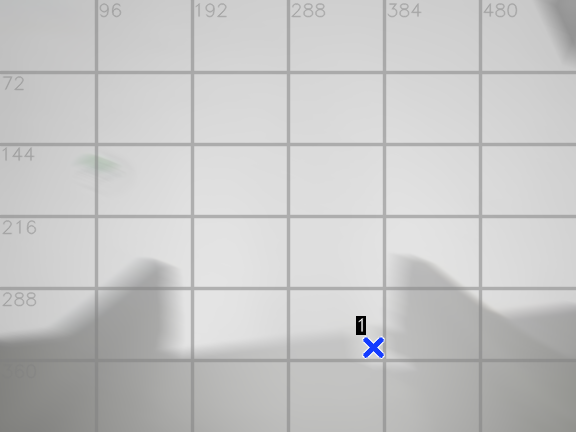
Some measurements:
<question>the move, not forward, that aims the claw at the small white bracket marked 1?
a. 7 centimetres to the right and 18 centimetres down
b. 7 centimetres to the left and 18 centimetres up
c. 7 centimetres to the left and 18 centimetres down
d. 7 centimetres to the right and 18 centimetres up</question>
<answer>a</answer>
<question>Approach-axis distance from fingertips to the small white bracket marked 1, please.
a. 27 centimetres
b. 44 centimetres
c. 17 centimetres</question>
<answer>c</answer>
